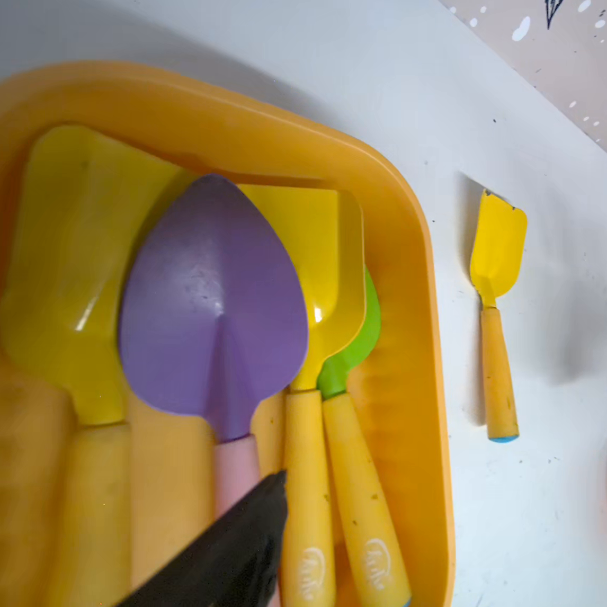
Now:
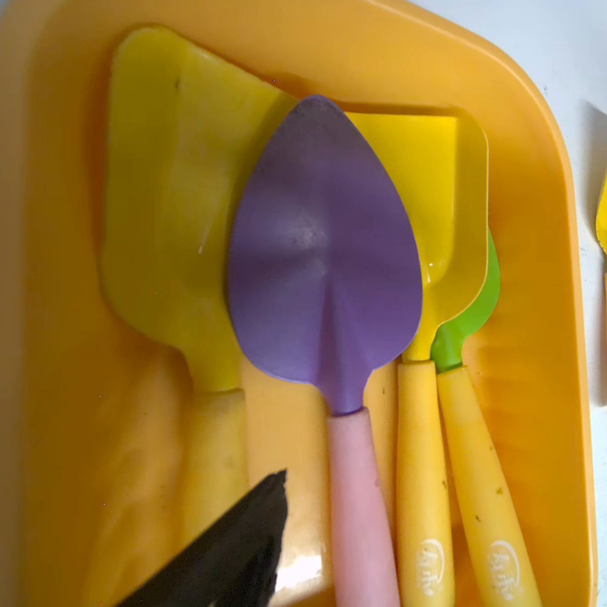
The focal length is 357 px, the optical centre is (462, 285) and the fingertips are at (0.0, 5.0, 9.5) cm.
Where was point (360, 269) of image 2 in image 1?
[252, 313]
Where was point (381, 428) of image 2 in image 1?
[267, 452]
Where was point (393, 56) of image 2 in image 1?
[280, 145]
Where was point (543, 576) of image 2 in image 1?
[414, 569]
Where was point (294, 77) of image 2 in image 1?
[194, 155]
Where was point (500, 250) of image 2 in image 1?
[381, 294]
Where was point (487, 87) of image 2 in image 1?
[360, 170]
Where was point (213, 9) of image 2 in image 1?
[125, 111]
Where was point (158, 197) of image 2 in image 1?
[59, 254]
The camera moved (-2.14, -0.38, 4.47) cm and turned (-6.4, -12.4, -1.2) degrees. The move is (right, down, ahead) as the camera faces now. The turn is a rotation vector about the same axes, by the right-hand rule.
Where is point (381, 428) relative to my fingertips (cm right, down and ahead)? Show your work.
Same point in image 1: (267, 452)
Lens distortion: small
With the camera's turn undone = (267, 452) rotated by (6.4, 12.4, 1.2) degrees = (361, 391)
Shift in y = 391 - 428 = -37 px
Pixels from centre = 391 - 285 = 106 px
Depth = (focal length · move down - pixels from centre · move ahead) / shift = (357 · (-0.38) - 106 · 4.47) / (-37) = (-135.66 - 473.82) / (-37) = -609.48 / (-37) = 16.5 cm
Right of the camera ≈ -3.8 cm
Down from the camera ≈ 6.2 cm
From the fingertips = (right, down, depth) - fingertips = (-3.8, 6.2, 16.5) - (0.0, 5.0, 9.5) = (-3.8, 1.2, 7.0) cm
Between the fingers? no
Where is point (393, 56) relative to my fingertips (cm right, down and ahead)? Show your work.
Same point in image 1: (280, 145)
Lens distortion: small
With the camera's turn undone = (280, 145) rotated by (6.4, 12.4, 1.2) degrees = (366, 107)
Shift in y = 107 - 56 = 51 px
Pixels from centre = 107 - 285 = -178 px
Depth = (focal length · move down - pixels from centre · move ahead) / shift = (357 · (-0.38) - (-178) · 4.47) / 51 = (-135.66 - (-795.66)) / 51 = 660 / 51 = 12.9 cm
Right of the camera ≈ -2.5 cm
Down from the camera ≈ -7.8 cm
From the fingertips = (right, down, depth) - fingertips = (-2.5, -7.8, 12.9) - (0.0, 5.0, 9.5) = (-2.5, -12.8, 3.4) cm
Between the fingers? no
